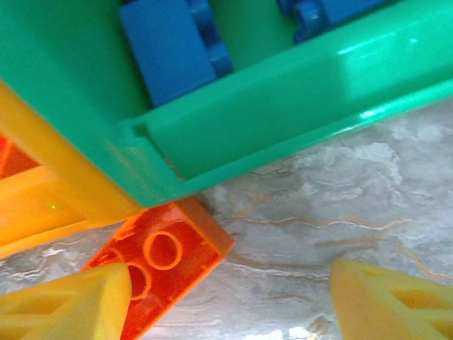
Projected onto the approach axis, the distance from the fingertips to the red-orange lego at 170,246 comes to 0.7 cm.
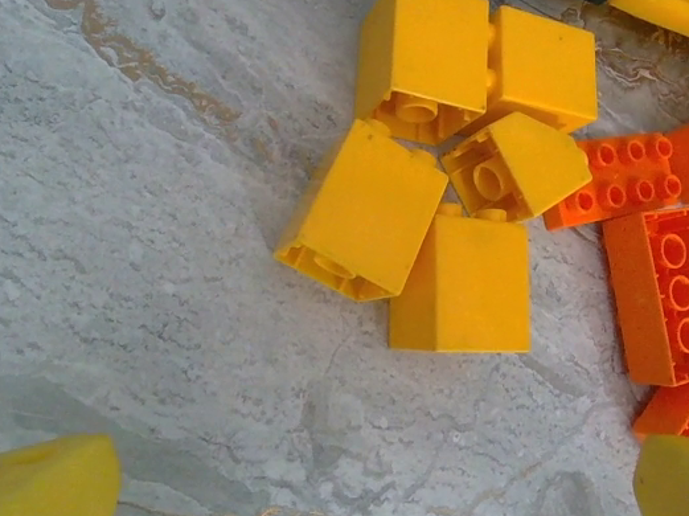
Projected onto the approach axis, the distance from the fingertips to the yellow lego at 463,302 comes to 5.8 cm.
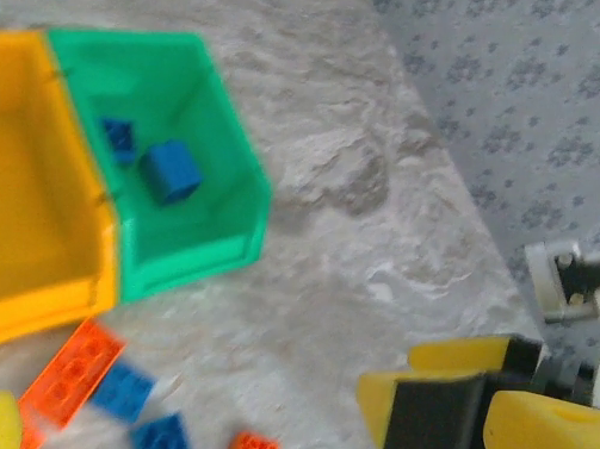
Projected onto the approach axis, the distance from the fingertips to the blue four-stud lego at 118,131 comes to 29.3 cm.
